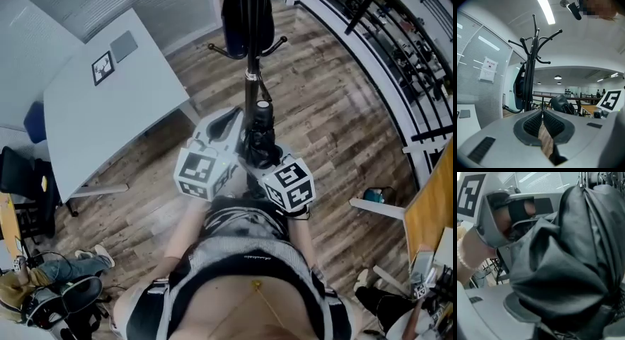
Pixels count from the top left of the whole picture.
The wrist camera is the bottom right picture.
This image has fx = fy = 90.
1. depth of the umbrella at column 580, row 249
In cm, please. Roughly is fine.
6
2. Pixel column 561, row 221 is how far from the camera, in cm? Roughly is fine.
7
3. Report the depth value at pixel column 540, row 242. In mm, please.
72
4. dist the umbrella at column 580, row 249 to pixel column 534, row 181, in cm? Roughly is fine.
197
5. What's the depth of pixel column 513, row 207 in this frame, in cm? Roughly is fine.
10
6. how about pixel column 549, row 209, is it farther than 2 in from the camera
Yes.
